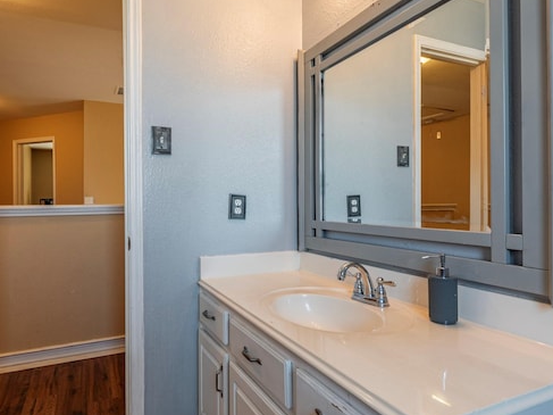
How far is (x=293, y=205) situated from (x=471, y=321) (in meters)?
0.93

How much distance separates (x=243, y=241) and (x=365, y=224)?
1.84 ft

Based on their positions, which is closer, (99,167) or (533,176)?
(533,176)

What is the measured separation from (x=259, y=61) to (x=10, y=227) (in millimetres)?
1919

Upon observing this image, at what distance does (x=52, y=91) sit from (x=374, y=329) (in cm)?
419

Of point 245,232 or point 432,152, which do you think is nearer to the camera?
point 432,152

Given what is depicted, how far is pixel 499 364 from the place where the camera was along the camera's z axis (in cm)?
81

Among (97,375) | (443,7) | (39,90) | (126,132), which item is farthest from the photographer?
(39,90)

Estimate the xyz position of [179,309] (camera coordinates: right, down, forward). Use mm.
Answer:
(-424, 445, 1587)

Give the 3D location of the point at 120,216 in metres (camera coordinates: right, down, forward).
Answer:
(-1.15, 0.07, 2.64)

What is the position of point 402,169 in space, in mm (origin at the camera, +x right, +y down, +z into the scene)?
(449, -136, 1373)

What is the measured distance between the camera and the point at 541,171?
0.88 m

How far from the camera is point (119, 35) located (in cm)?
254

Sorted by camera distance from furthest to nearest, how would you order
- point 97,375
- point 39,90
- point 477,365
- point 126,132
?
point 39,90
point 97,375
point 126,132
point 477,365

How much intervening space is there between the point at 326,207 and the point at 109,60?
8.03 feet

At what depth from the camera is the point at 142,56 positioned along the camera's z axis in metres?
1.48

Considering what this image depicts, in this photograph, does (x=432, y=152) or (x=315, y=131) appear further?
(x=315, y=131)

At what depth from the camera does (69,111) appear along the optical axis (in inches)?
185

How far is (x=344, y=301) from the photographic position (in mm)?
1295

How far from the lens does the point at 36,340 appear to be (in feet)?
7.81

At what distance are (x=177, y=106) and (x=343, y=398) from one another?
1271 mm

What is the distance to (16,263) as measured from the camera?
2298 millimetres

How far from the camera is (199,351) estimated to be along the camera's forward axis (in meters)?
1.60
